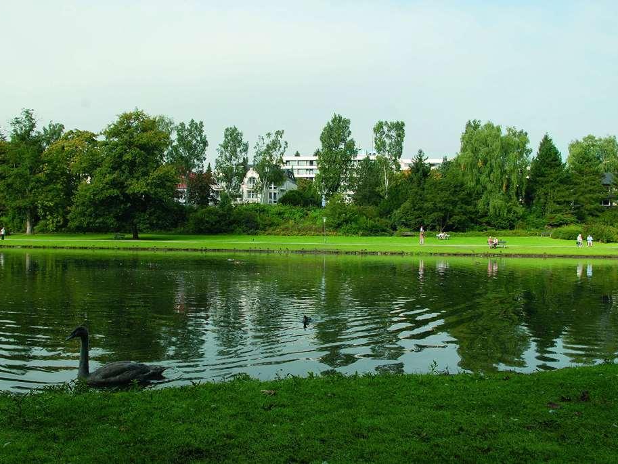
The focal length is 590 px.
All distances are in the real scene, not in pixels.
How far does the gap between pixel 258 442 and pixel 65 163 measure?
7949 cm

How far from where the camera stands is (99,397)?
9170mm

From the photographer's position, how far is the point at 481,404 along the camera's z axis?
28.9 feet

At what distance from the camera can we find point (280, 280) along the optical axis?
30.9 meters

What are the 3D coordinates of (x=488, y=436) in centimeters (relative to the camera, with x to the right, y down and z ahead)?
(222, 254, 739)

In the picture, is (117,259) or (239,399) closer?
(239,399)

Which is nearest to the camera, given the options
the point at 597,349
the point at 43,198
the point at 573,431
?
the point at 573,431

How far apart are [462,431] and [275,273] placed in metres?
27.1

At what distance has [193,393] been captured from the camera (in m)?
9.43

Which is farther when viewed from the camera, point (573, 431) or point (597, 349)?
point (597, 349)

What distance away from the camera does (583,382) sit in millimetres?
10001

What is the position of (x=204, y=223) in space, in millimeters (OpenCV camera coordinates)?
(-13954, -1165, 78798)

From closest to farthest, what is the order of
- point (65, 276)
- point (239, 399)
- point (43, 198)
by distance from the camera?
point (239, 399) < point (65, 276) < point (43, 198)

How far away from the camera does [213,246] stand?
5710 centimetres

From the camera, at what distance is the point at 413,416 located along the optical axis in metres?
8.09

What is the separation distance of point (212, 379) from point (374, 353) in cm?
433

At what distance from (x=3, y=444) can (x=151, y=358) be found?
684cm

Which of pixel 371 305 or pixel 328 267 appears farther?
pixel 328 267

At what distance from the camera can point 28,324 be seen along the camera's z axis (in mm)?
17353

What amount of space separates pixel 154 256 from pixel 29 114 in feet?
143

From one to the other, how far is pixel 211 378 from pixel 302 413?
426 cm

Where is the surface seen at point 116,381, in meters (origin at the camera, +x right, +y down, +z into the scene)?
(-3.62, 2.81, 11.14)

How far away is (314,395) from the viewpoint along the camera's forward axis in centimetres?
927
